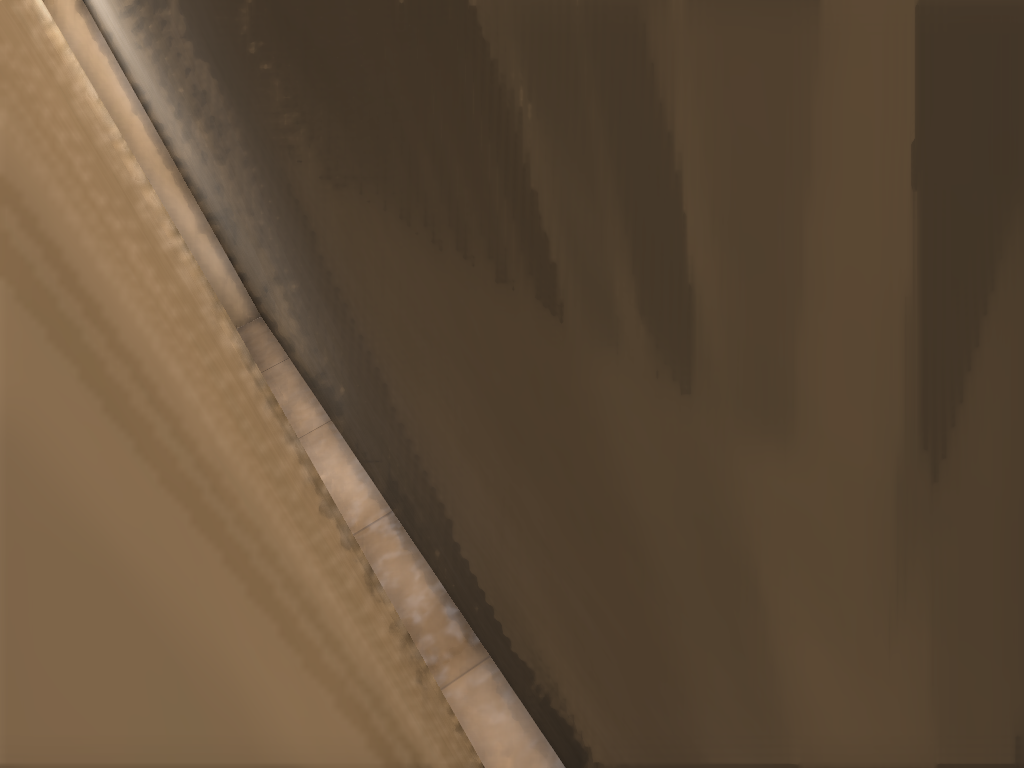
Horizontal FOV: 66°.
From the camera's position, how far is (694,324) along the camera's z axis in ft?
0.553

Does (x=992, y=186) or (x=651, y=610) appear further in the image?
(x=651, y=610)

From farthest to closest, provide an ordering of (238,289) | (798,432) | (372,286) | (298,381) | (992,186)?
(238,289)
(298,381)
(372,286)
(798,432)
(992,186)

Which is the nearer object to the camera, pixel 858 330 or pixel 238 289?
pixel 858 330

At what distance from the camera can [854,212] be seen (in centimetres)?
11.3

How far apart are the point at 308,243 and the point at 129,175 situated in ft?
0.817

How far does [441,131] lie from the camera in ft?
0.799

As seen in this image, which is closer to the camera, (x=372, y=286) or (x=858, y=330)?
(x=858, y=330)

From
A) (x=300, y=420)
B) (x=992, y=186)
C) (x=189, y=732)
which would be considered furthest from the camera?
(x=300, y=420)

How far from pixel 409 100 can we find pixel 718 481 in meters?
0.154

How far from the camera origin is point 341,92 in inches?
12.70

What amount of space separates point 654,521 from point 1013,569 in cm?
13.9

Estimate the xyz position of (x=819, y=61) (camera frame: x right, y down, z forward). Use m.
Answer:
(0.041, -0.043, 0.104)

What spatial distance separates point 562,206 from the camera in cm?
19.6

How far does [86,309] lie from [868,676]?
0.178m

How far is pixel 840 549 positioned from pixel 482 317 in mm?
178

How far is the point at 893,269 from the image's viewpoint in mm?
112

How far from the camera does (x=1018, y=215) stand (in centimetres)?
9.1

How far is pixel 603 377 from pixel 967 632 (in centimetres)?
11.5

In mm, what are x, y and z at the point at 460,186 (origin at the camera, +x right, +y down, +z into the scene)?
(-17, -64, 254)

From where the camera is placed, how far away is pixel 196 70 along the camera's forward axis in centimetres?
72.7

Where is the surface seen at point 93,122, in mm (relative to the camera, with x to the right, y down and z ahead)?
(-338, -211, 637)

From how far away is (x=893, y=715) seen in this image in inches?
7.11
